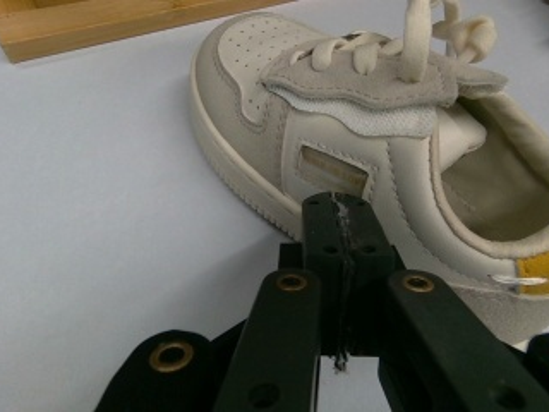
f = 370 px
Question: What depth does the camera see the cream shoe at <419, 145> at? Give it in cm.
Answer: 9.8 cm

Question: Distance of the spot at pixel <35, 169> from the lens? Give it in cm.
Answer: 14.6 cm

Question: How far off is the spot at pixel <479, 163> from whoever took this picture? Give it in cm.
Answer: 13.5 cm

Question: Find the distance between the spot at pixel <215, 62> and the camera. Give it in cm.
Answer: 14.4 cm

